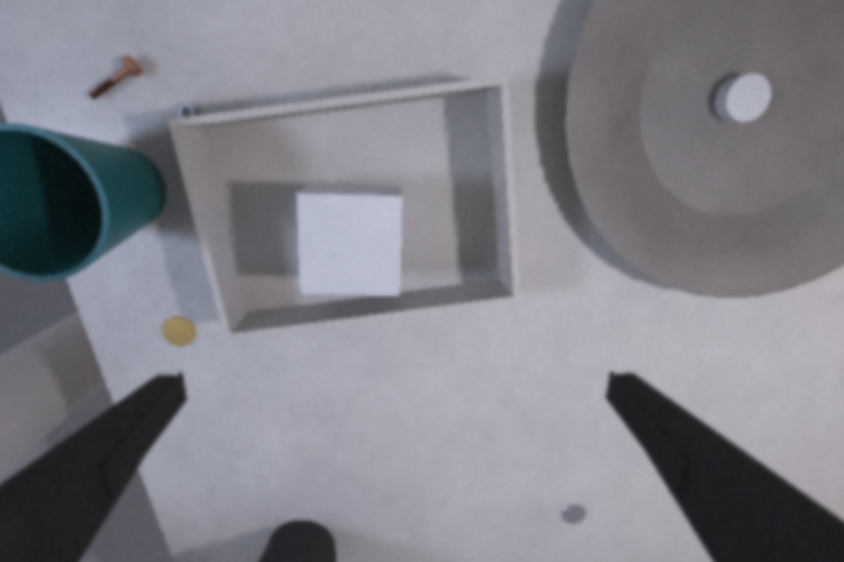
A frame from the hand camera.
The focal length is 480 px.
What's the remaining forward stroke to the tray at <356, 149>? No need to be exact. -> 22 cm
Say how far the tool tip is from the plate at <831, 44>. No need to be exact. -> 38 cm
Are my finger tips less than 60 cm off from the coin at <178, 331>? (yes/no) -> yes
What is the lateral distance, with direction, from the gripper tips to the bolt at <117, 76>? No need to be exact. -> 17 cm left
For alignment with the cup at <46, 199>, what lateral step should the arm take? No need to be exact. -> 21 cm left
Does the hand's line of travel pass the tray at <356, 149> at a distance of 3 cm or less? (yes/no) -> no
